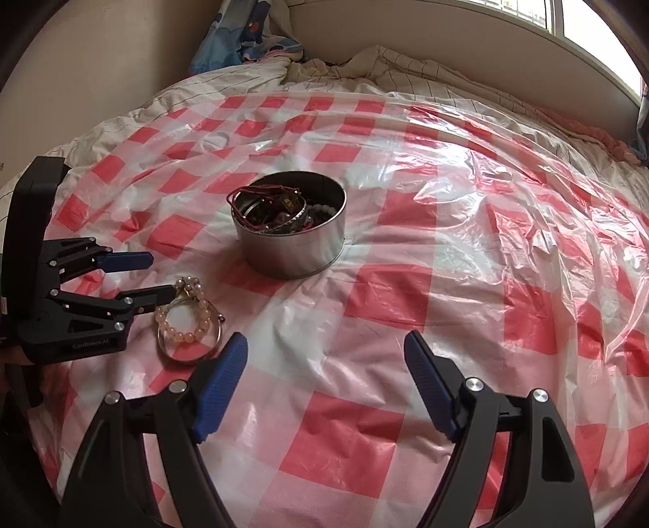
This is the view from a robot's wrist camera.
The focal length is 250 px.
need distance the round metal tin at (x=292, y=255) to the spot at pixel (x=448, y=384)
1: 227 mm
2: 88 mm
3: 141 mm
4: 364 mm
3
If I drew a straight line from the spot at pixel (x=316, y=306) to the red-and-white checked plastic sheet at (x=405, y=284), how long would it be?
1: 142 mm
2: 65 mm
3: 673 mm
4: 310 mm
2
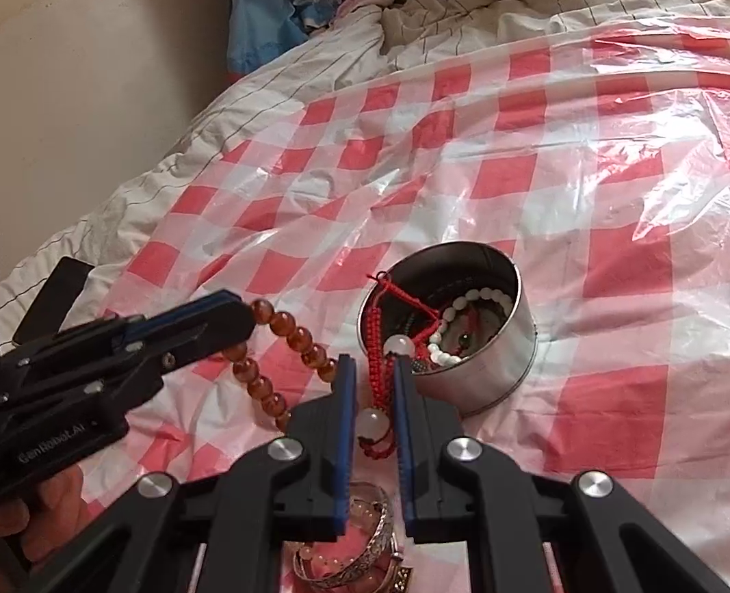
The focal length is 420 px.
need distance the red-and-white checked plastic sheet at (x=679, y=356) to the round metal tin at (x=509, y=348)
1: 47 mm
2: 89 mm
2
If I drew a straight line from the spot at pixel (x=437, y=232) to the spot at pixel (x=181, y=143), how long would it be?
1: 543 mm
2: 963 mm
1
